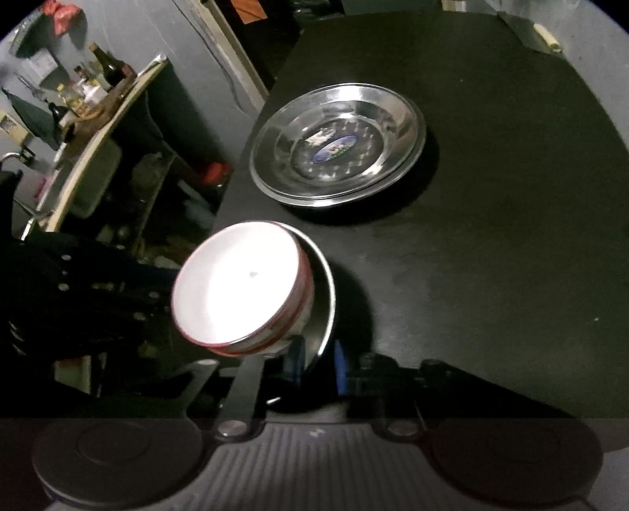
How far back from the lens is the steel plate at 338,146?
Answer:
roughly 268mm
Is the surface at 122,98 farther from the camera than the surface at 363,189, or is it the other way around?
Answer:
the surface at 122,98
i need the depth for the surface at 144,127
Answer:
roughly 918mm
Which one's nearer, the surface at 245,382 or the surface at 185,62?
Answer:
the surface at 245,382
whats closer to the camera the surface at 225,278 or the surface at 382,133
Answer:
the surface at 225,278
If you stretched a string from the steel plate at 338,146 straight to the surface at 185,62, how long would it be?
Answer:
roughly 946mm
